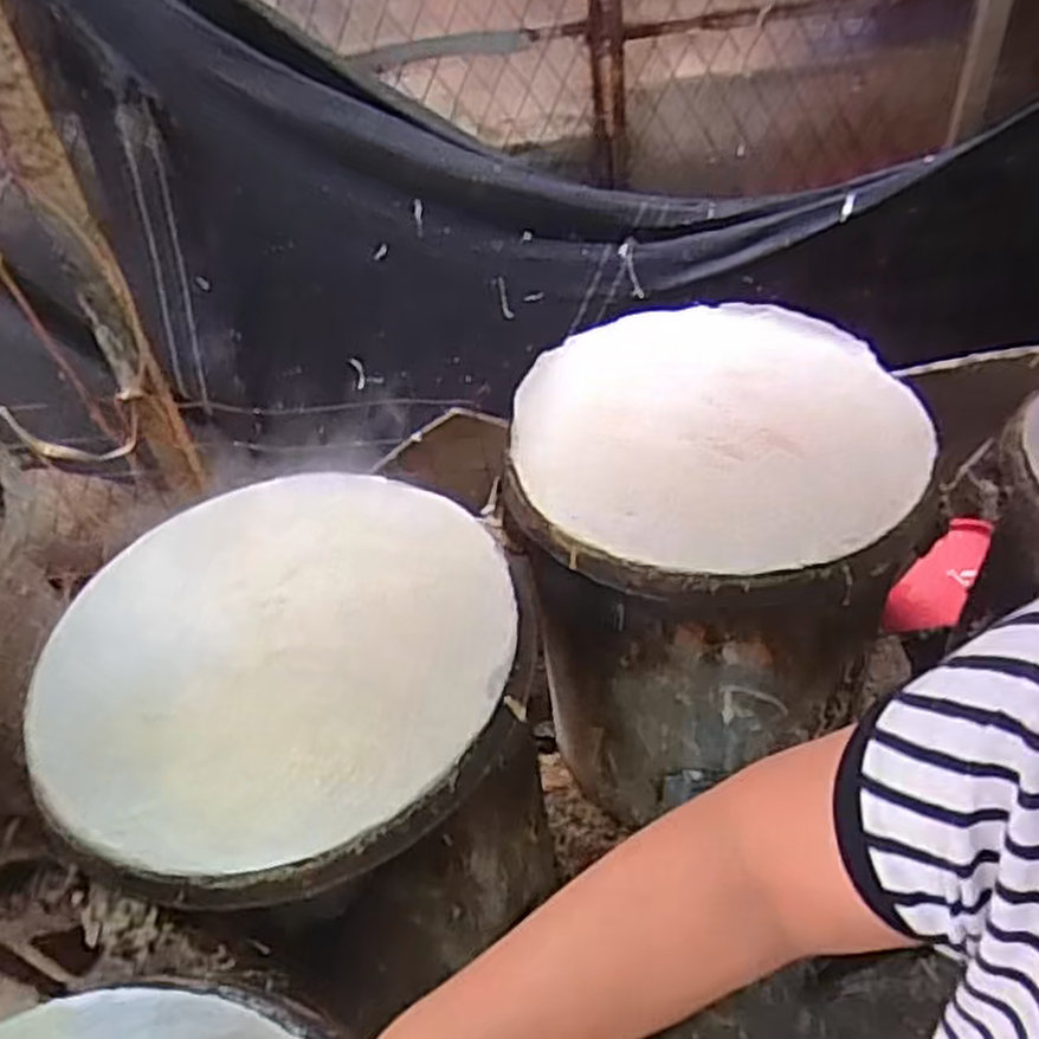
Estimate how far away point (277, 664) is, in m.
0.69
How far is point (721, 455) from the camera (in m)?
0.82
